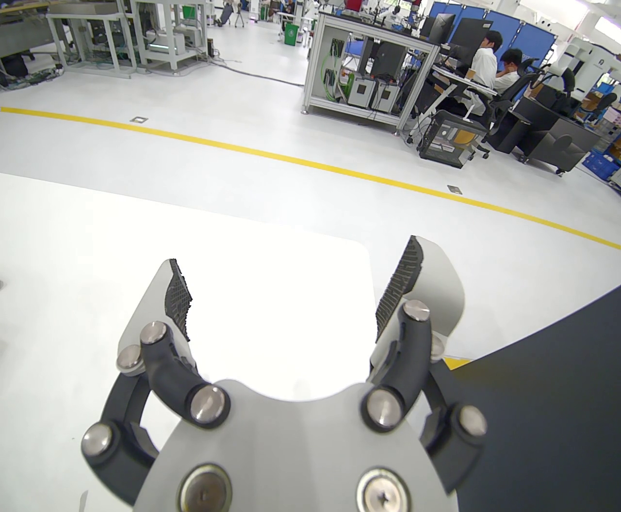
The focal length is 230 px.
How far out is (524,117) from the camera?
2.746 meters

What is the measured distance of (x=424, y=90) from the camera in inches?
99.28

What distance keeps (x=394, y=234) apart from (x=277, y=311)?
1.336 metres

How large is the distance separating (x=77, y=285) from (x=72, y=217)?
15.7 cm

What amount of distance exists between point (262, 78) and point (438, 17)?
2289 mm

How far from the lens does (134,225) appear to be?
404mm

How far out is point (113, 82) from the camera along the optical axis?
250.2cm

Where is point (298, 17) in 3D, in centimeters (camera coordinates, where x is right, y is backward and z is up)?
(-1.9, -538.0, 575.1)

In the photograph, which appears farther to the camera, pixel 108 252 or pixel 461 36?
pixel 461 36

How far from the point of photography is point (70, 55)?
276.8 cm

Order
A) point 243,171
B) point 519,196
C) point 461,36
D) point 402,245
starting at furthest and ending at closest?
point 519,196 → point 461,36 → point 243,171 → point 402,245

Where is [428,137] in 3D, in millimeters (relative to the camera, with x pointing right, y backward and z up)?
(1313, -2297, 1149)

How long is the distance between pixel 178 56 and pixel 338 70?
2.106 metres

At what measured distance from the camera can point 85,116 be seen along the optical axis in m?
1.940

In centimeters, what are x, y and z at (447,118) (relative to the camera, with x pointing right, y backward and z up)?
(142.3, -212.6, 126.8)

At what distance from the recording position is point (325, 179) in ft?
5.881

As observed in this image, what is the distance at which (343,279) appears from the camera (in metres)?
0.394

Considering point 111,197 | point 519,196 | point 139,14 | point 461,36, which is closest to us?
point 111,197

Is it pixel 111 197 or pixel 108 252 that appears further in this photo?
pixel 111 197

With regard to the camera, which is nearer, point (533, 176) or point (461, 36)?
point (461, 36)

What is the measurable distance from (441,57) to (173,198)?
288.5 cm

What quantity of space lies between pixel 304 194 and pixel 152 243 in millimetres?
1329

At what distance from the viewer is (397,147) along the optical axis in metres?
2.407
